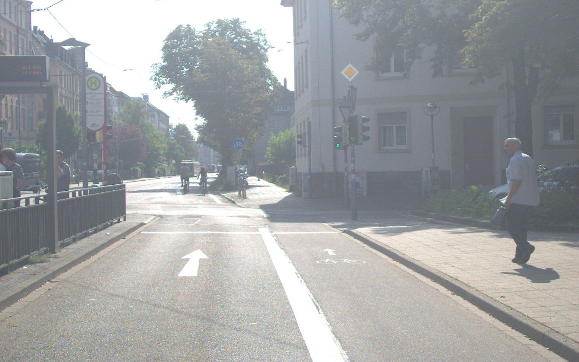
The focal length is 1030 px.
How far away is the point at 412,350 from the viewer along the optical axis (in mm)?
8601

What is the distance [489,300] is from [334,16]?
109ft

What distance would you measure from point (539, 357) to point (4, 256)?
270 inches

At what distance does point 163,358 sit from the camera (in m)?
8.20

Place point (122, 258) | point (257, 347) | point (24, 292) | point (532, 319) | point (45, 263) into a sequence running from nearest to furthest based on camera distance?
1. point (257, 347)
2. point (532, 319)
3. point (24, 292)
4. point (45, 263)
5. point (122, 258)

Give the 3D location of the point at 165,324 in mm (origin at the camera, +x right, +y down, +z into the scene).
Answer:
(-1188, 1422, 10060)

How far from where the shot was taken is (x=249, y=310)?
11.0 metres

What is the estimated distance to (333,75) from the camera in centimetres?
4342

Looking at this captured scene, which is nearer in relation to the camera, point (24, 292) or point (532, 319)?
point (532, 319)

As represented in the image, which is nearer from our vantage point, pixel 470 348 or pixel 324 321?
pixel 470 348

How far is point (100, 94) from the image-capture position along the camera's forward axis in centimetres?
2445

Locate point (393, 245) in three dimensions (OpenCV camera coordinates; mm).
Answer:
(1964, 1255, 19236)

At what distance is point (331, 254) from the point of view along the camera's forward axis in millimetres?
18280

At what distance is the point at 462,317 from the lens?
10577 millimetres

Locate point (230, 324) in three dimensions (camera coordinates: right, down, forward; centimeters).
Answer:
(-55, 142, 1003)

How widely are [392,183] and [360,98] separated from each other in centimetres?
378

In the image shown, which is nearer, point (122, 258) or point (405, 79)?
point (122, 258)

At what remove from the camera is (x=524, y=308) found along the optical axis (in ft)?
34.0

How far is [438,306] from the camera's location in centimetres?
1142

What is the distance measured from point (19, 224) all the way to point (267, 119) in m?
65.9

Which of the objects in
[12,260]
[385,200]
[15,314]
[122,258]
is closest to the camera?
[15,314]

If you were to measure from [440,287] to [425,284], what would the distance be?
1.69 feet

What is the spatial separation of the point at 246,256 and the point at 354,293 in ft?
19.4
